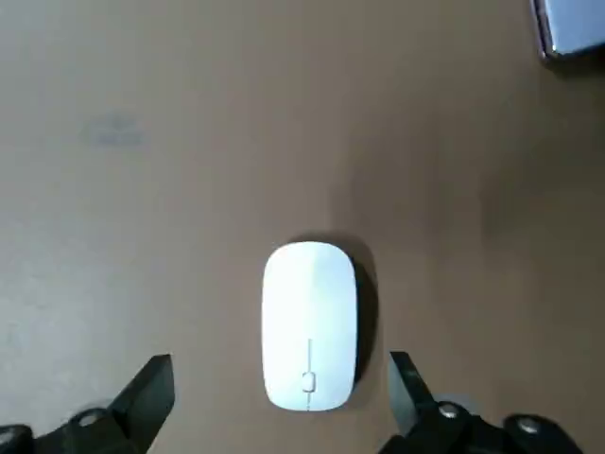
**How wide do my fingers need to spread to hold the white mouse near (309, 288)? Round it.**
about 2 inches

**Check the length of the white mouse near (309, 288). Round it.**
about 4 inches

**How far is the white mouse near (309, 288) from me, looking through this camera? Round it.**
about 9 inches

